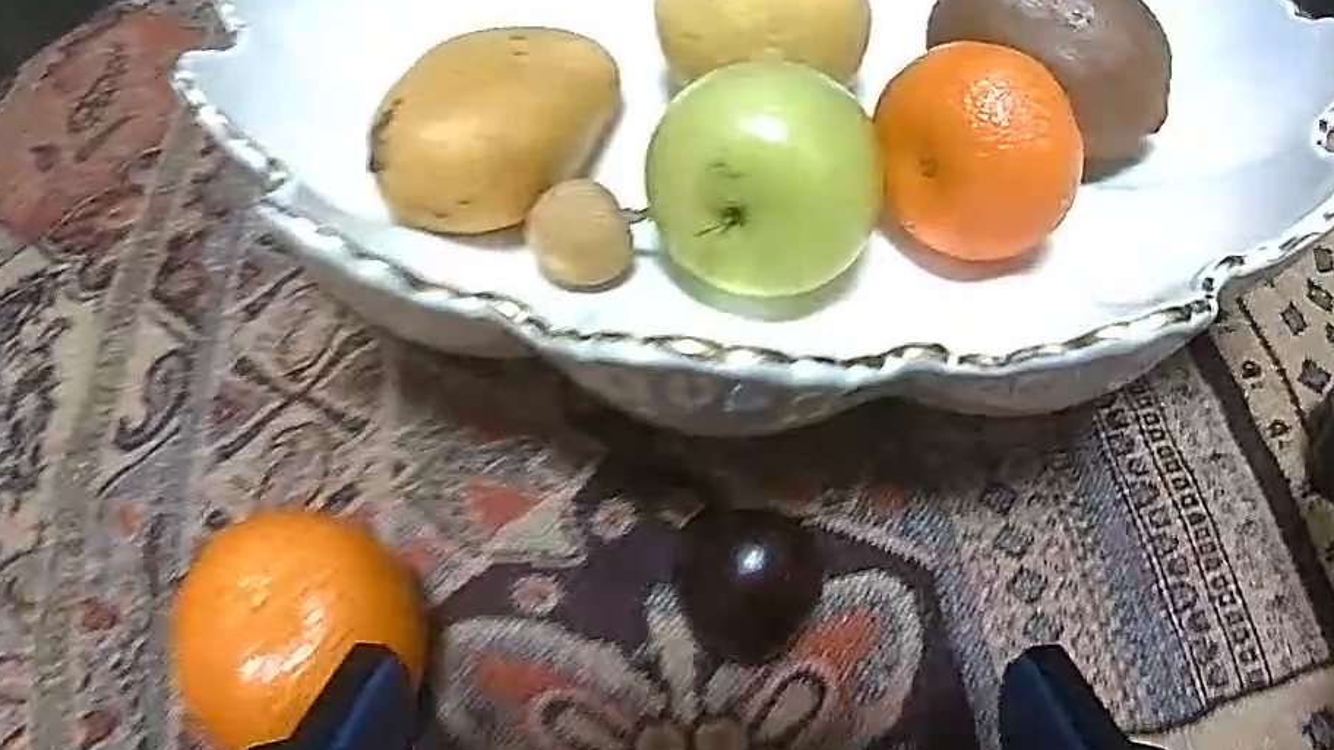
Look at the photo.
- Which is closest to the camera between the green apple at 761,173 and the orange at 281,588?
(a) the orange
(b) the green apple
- a
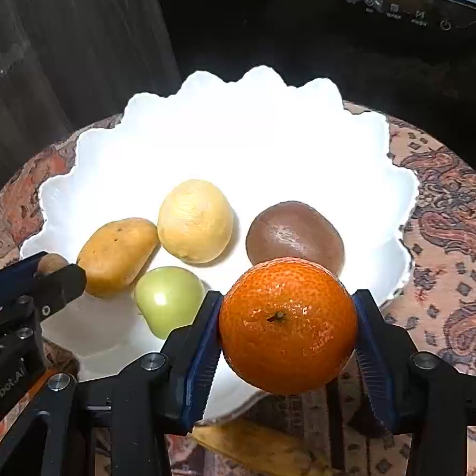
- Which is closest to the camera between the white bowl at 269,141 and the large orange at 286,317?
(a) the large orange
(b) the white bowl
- a
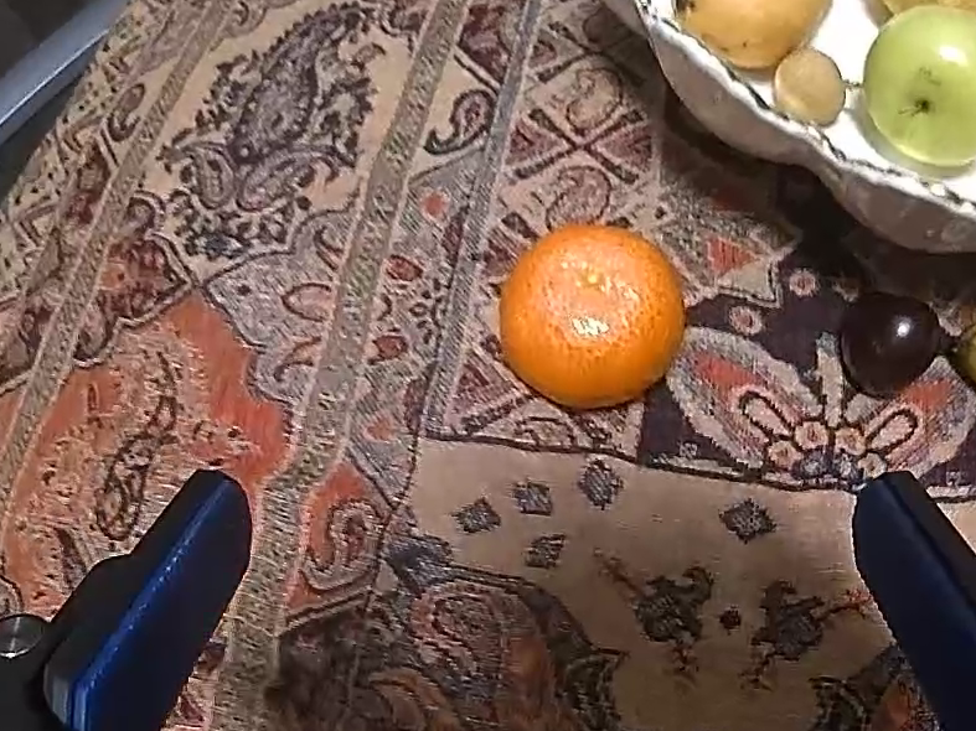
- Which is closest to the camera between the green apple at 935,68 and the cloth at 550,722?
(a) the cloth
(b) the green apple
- a
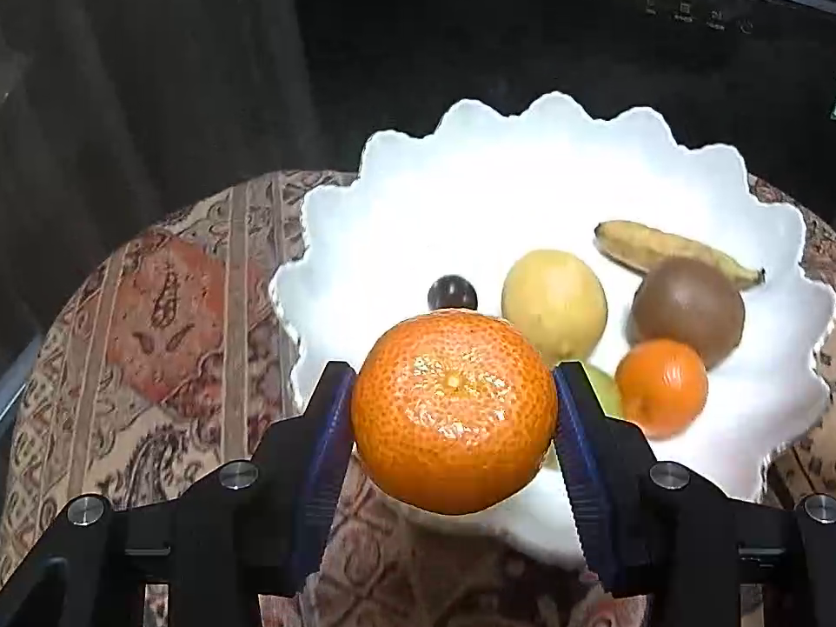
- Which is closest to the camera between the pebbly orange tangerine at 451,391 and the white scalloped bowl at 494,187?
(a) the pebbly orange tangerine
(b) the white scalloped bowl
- a
